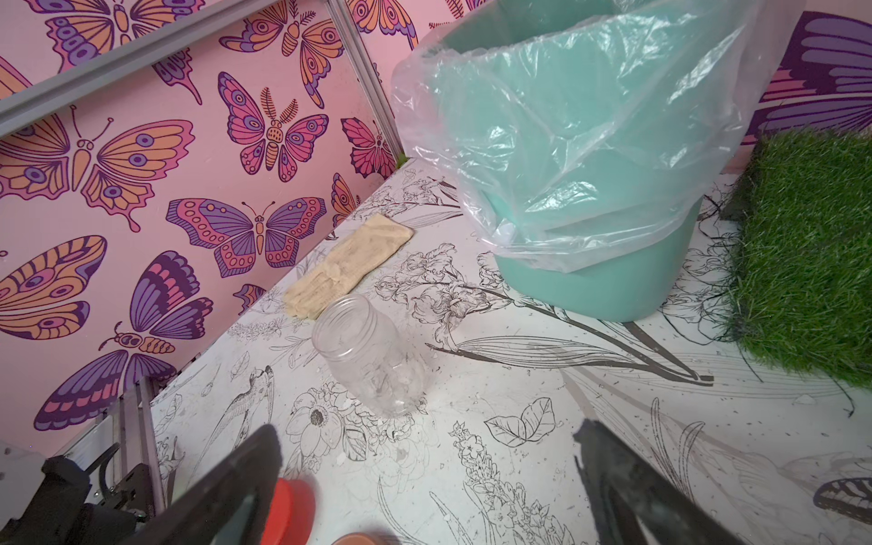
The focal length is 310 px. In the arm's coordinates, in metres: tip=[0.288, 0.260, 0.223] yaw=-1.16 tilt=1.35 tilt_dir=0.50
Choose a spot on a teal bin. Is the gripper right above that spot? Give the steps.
Teal bin: pixel (616, 290)
Where the gripper would land: below the image
Gap right in the image ≈ 0.121 m
Gap up in the image ≈ 0.160 m
Image right, in the arm's axes = (cos(yaw), sin(yaw)) = (cos(-1.16), sin(-1.16)) = (0.399, -0.917)
Image up, in the arm's axes = (-sin(yaw), cos(yaw)) = (0.917, 0.399)
Move = gap right × image right + gap up × image up = 0.121 × (0.399, -0.917) + 0.160 × (0.917, 0.399) = (0.195, -0.047) m
Target = tip + move = (0.288, 0.260) + (0.195, -0.047) = (0.483, 0.213) m
Length of the move = √(0.195² + (-0.047)²) = 0.201 m
Lined up (within 0.02 m)? 0.201 ≥ 0.02, so no
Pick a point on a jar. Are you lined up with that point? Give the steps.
Jar: pixel (374, 362)
Where the gripper would land: below the image
Gap right in the image ≈ -0.100 m
Gap up in the image ≈ 0.122 m
Image right, in the arm's axes = (cos(yaw), sin(yaw)) = (cos(-1.16), sin(-1.16)) = (0.399, -0.917)
Image up, in the arm's axes = (-sin(yaw), cos(yaw)) = (0.917, 0.399)
Move = gap right × image right + gap up × image up = -0.100 × (0.399, -0.917) + 0.122 × (0.917, 0.399) = (0.072, 0.140) m
Target = tip + move = (0.288, 0.260) + (0.072, 0.140) = (0.360, 0.400) m
Length of the move = √(0.072² + 0.140²) = 0.157 m
Lined up (within 0.02 m)? 0.157 ≥ 0.02, so no
